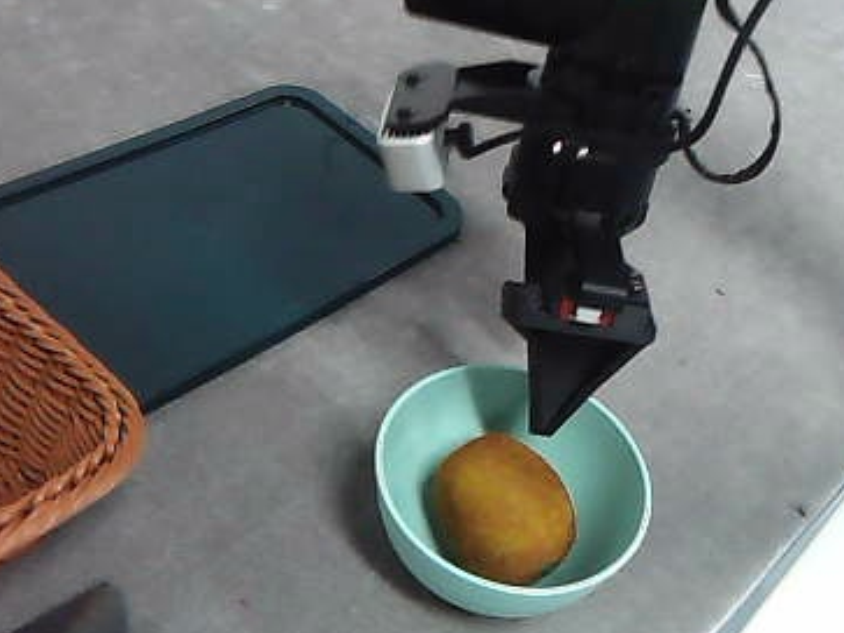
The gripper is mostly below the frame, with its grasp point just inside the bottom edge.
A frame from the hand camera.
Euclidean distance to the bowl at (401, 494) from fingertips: 35 cm
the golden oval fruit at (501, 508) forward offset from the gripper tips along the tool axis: 29 cm
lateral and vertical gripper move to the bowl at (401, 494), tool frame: left: 6 cm; down: 15 cm
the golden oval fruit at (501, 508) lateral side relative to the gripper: left
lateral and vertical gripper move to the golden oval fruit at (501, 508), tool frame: left: 1 cm; down: 15 cm
